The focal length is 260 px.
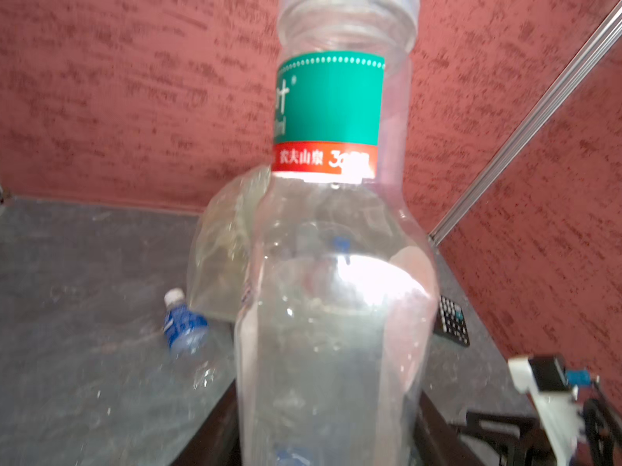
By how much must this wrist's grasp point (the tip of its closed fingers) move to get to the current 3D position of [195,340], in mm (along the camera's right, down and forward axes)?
(-195, 118, 349)

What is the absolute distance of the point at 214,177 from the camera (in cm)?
63.5

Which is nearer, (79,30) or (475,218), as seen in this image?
(79,30)

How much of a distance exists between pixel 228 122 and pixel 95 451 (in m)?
0.529

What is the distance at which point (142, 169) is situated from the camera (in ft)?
1.935

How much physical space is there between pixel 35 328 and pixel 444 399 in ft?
2.444

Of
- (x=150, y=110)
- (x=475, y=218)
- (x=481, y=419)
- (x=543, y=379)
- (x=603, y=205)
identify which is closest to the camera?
(x=543, y=379)

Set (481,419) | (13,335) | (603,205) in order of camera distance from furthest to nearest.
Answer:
(603,205) > (13,335) > (481,419)

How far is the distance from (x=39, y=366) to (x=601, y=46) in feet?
3.952

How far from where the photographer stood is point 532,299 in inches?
26.41

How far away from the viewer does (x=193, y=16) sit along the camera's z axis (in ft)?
1.368

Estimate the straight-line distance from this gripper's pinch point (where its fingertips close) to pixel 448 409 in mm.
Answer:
600

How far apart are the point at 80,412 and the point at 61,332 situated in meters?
0.126

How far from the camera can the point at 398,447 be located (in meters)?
0.066

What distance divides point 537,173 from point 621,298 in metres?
0.323

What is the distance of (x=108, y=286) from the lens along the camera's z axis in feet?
1.623

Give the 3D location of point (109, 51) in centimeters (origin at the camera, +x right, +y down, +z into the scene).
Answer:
(-32.4, -27.5, 43.5)

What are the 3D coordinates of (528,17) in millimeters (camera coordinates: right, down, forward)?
(439, -407, 503)

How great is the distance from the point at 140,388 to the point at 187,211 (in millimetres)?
375

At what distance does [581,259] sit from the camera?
581mm

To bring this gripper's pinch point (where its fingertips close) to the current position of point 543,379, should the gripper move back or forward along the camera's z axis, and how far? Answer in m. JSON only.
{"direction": "forward", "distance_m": 0.161}

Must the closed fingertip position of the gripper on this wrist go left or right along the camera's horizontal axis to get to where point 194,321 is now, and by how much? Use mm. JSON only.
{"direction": "left", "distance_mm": 193}

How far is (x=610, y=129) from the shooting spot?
54.6 cm

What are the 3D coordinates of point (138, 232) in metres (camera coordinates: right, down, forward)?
(-0.371, -0.001, 0.583)

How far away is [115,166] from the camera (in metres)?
0.574

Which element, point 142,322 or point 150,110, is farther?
point 150,110

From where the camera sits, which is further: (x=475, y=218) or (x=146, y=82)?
(x=475, y=218)
